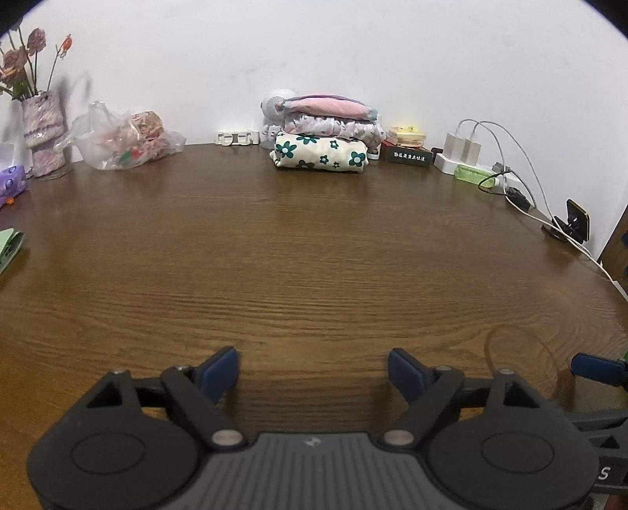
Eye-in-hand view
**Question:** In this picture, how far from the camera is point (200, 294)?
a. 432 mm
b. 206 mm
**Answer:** b.

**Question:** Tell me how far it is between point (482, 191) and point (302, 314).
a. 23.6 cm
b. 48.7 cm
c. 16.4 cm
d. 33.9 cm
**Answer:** b.

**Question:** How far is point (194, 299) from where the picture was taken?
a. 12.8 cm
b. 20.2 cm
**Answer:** b.

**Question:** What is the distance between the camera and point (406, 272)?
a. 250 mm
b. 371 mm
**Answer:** a.

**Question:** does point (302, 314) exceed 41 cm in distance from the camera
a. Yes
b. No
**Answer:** b.

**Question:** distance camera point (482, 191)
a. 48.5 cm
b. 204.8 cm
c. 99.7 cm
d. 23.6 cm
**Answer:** a.

